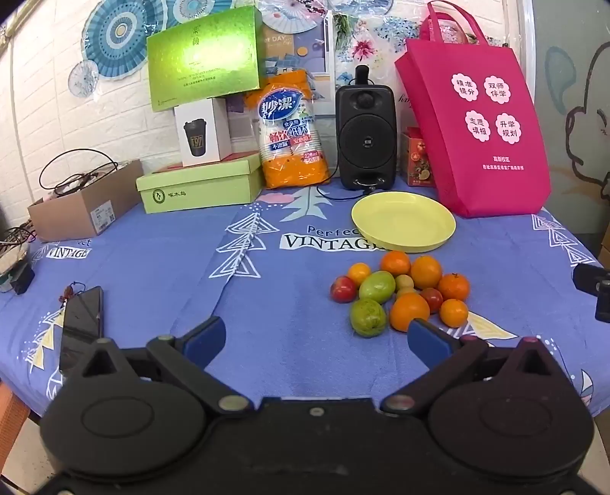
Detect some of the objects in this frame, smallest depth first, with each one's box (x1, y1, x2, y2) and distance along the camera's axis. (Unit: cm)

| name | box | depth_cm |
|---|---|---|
| orange fruit | [439, 299, 469, 328] | 27.5 |
| orange fruit | [389, 292, 430, 332] | 28.0 |
| green fruit | [350, 299, 387, 337] | 28.1 |
| red fruit | [420, 287, 443, 314] | 29.9 |
| orange fruit | [437, 273, 470, 300] | 31.0 |
| green fruit | [359, 271, 396, 304] | 32.2 |
| red fruit | [330, 276, 358, 303] | 33.3 |
| orange fruit | [410, 255, 442, 289] | 33.6 |
| orange fruit | [380, 251, 411, 277] | 35.4 |
| orange fruit | [347, 262, 371, 287] | 35.4 |
| shiny green box | [147, 6, 265, 111] | 47.9 |
| pink tote bag | [395, 2, 551, 217] | 48.0 |
| yellow plate | [352, 192, 456, 252] | 48.6 |
| black speaker | [336, 65, 397, 190] | 52.6 |
| light green shoe box | [136, 153, 265, 213] | 56.0 |
| orange paper cup package | [246, 70, 329, 188] | 59.9 |

